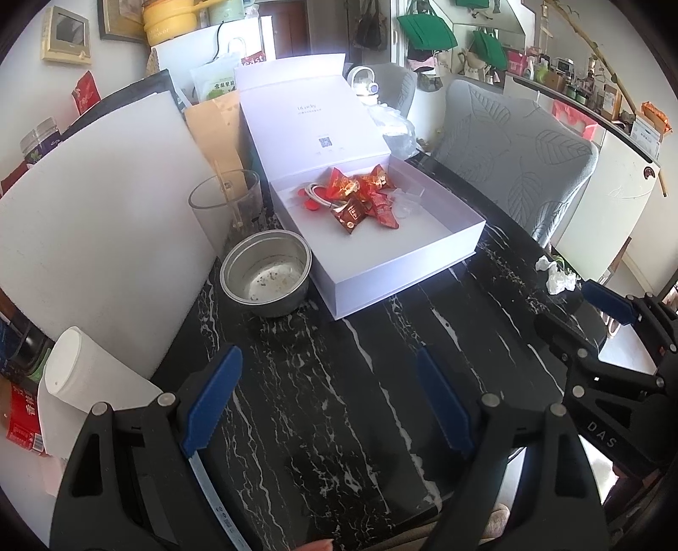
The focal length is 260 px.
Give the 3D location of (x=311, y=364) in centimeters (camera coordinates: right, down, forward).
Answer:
(-1.9, 9.0, 24.3)

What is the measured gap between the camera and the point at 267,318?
279mm

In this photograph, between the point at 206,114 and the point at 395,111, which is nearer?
the point at 206,114

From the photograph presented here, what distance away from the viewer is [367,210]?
37.9 centimetres

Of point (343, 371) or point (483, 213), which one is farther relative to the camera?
point (483, 213)

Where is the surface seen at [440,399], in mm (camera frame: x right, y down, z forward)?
(40, 47, 81)

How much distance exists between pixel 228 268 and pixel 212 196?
0.103 m

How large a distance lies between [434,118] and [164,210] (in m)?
2.522

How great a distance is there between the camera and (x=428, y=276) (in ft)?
1.002

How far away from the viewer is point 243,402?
0.217 meters

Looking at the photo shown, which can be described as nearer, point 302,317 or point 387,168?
point 302,317

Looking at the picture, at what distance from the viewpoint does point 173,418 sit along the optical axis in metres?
0.061

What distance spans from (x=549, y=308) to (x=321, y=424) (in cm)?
32.3

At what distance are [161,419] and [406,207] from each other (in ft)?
1.313

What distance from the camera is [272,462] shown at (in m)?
0.178

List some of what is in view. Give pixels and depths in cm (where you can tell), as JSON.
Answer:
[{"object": "white board", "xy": [106, 237]}, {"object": "paper roll", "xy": [85, 377]}, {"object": "glass cup", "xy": [225, 204]}, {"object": "metal bowl", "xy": [267, 276], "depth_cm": 31.5}, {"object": "crumpled tissue", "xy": [555, 276]}, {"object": "white gift box", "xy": [407, 263], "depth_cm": 26.3}]

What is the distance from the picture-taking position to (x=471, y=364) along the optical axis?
0.747ft

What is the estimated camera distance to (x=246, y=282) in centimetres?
29.8
